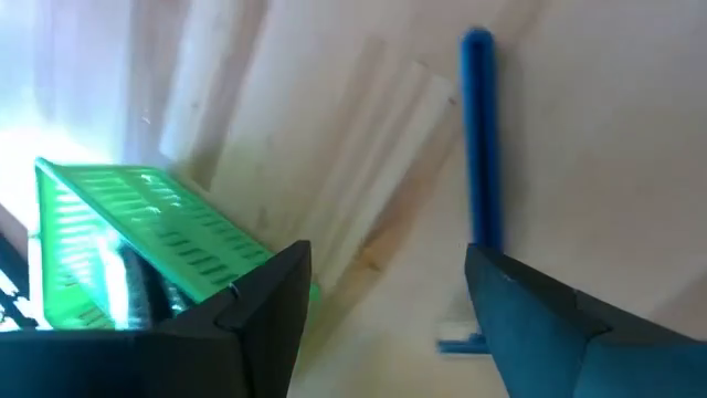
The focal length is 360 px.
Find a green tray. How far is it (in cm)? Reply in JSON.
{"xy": [108, 205], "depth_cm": 16.3}
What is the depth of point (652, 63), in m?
0.10
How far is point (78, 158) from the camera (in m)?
0.26
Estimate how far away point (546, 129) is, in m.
0.12
